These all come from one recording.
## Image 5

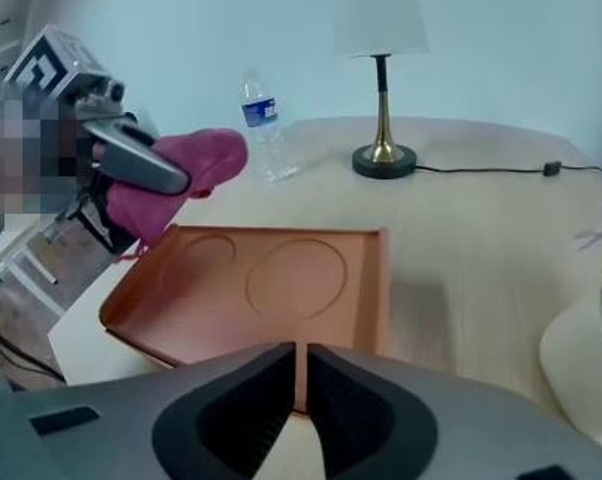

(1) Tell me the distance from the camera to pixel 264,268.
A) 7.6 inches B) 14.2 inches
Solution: A)
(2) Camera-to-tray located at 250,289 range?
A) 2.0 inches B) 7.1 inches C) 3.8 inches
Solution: B)
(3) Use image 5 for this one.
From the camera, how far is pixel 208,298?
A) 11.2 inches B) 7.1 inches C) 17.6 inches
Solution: B)
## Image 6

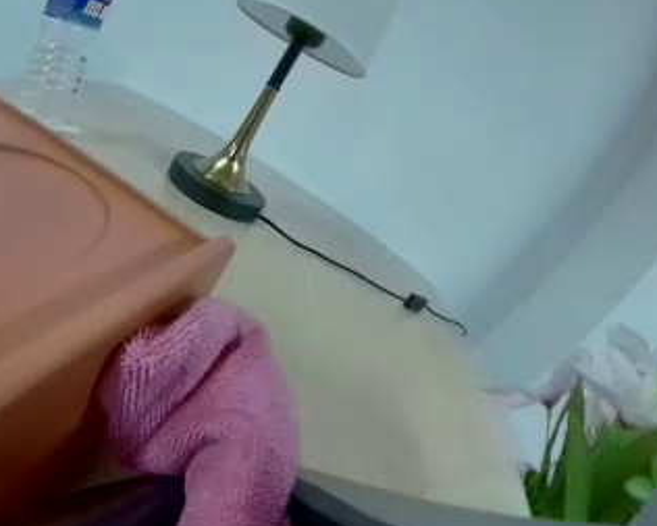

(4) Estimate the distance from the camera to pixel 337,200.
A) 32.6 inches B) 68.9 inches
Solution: A)
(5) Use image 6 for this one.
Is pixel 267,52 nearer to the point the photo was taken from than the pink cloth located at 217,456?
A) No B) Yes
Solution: A)
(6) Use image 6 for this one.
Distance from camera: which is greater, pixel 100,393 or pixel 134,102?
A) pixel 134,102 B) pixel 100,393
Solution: A)
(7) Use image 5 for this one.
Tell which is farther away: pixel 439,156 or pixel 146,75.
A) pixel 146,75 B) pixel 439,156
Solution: A)
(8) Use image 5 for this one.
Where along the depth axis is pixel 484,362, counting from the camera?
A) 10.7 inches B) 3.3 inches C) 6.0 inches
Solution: C)
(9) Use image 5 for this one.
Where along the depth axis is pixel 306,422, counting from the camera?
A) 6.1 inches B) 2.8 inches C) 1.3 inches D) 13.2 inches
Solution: A)
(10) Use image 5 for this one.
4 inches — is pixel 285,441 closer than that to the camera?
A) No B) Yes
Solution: A)
